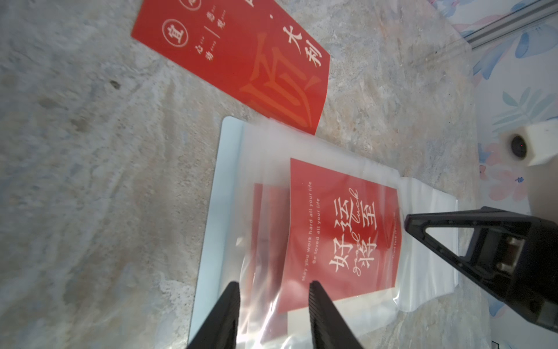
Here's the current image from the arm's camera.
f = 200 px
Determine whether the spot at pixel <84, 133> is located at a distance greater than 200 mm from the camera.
Nope
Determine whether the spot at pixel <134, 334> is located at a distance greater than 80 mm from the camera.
Yep
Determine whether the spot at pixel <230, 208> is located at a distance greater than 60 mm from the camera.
Yep
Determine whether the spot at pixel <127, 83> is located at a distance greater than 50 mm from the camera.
Yep
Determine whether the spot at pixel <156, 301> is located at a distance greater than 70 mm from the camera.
Yep
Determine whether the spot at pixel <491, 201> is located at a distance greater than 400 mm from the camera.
Yep
